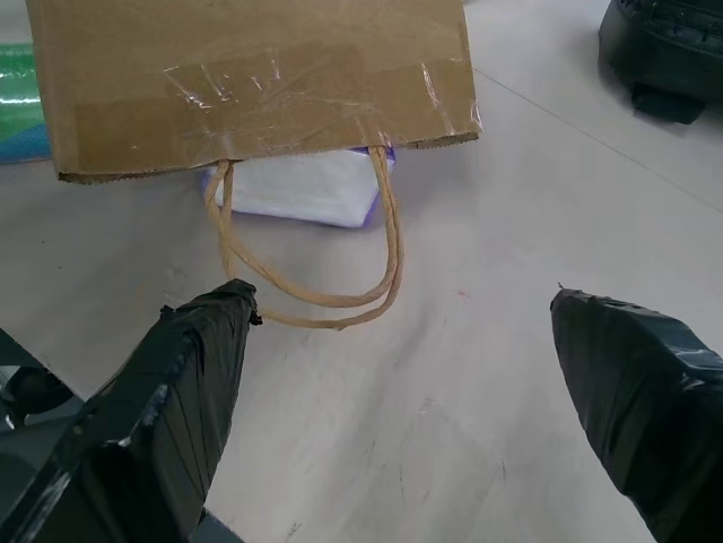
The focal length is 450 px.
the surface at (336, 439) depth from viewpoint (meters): 0.18
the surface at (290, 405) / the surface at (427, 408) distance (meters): 0.06
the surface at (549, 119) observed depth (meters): 0.34
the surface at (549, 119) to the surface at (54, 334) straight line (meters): 0.35
